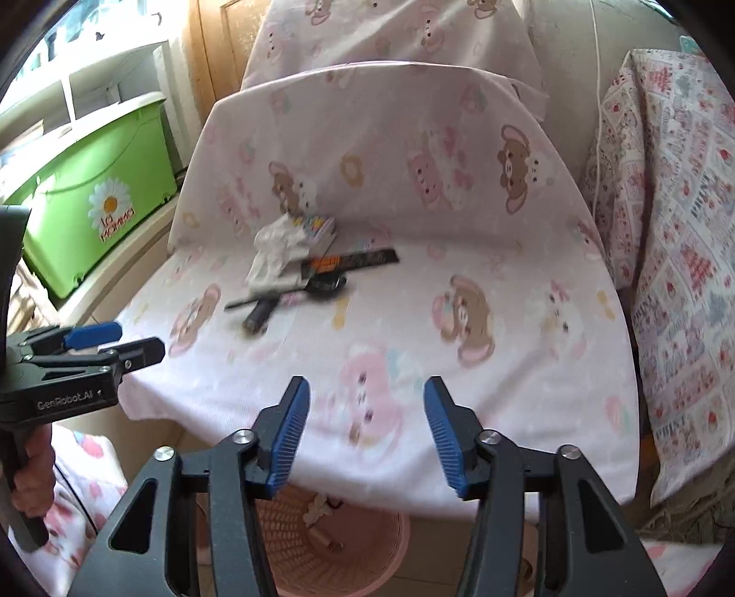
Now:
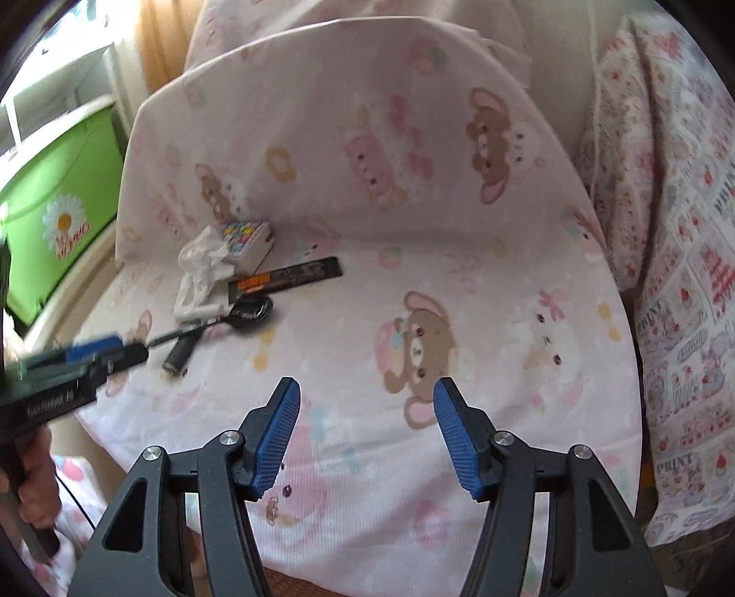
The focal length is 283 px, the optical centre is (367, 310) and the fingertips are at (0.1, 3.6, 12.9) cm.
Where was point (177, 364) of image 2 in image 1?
[258, 322]
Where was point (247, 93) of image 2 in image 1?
[330, 109]
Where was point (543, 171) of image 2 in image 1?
[553, 188]
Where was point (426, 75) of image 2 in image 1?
[471, 112]
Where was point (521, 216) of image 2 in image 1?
[536, 223]
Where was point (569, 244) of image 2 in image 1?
[574, 246]
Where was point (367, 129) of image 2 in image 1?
[426, 150]
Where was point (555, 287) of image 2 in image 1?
[562, 278]
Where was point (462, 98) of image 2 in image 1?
[496, 131]
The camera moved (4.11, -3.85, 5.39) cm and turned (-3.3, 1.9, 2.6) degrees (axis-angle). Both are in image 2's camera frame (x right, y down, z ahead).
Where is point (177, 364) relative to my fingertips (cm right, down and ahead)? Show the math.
In image 1: (258, 322)
Lens distortion: too large to triangulate
Depth ≈ 17.6 cm
Right of the camera ≈ -14.4 cm
Down from the camera ≈ 4.1 cm
Offset = (right, down, depth) − fingertips = (-14.4, 4.1, 17.6) − (0.1, 3.6, 12.9) = (-14.5, 0.5, 4.7) cm
Between the fingers? no
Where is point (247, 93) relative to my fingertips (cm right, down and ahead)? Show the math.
In image 1: (330, 109)
Lens distortion: too large to triangulate
Depth ≈ 16.0 cm
Right of the camera ≈ -9.5 cm
Down from the camera ≈ -17.2 cm
Offset = (right, down, depth) − fingertips = (-9.5, -17.2, 16.0) − (0.1, 3.6, 12.9) = (-9.6, -20.8, 3.1) cm
Between the fingers? no
